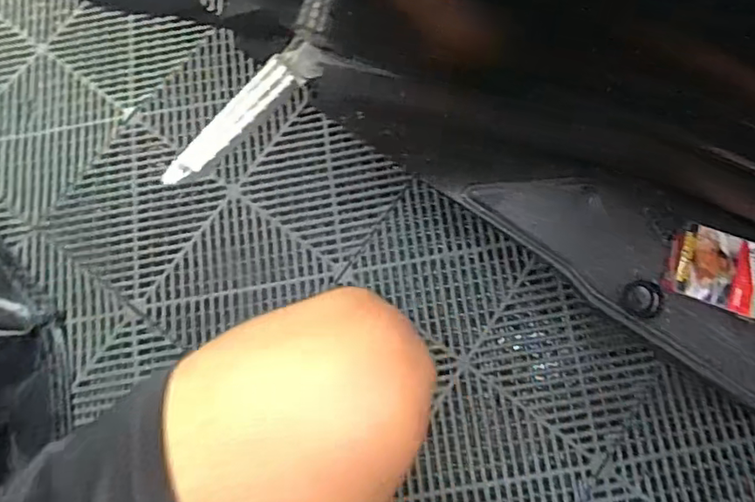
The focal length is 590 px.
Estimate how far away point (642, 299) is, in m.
0.46
